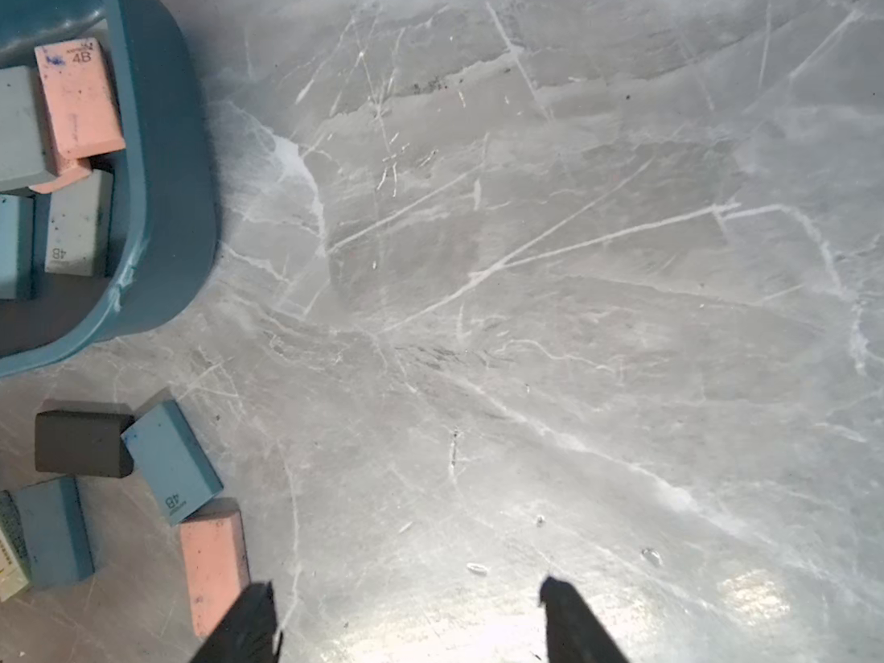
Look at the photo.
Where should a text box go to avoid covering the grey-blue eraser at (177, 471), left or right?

right

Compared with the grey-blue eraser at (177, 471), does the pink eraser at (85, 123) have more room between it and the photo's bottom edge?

yes

